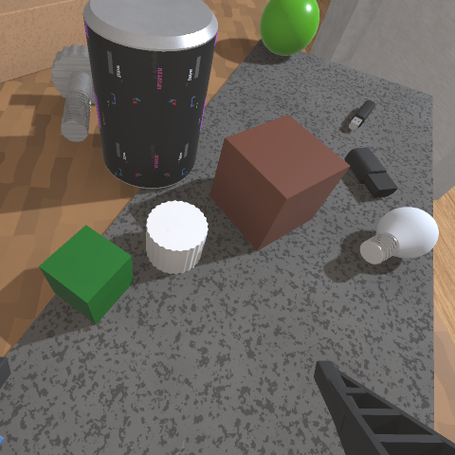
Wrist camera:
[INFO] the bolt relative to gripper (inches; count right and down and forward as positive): -3.2, -3.9, +7.4
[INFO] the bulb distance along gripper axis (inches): 4.2
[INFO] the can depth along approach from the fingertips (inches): 3.9
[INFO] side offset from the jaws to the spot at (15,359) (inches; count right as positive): -3.2
